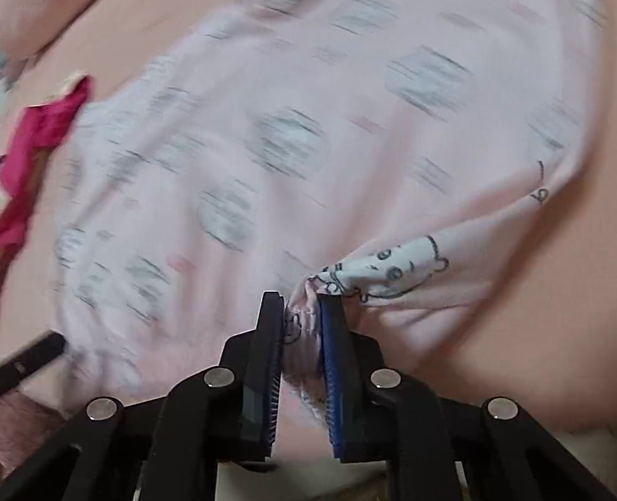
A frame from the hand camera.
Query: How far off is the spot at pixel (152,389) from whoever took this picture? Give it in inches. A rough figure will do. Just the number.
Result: 9
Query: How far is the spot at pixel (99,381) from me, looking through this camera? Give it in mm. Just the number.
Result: 246
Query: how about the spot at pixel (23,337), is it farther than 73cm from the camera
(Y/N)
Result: N
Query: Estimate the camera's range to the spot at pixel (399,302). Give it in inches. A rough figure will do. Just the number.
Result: 6
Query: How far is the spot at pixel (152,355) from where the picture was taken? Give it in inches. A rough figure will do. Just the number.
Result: 9
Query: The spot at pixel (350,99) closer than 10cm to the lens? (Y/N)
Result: N
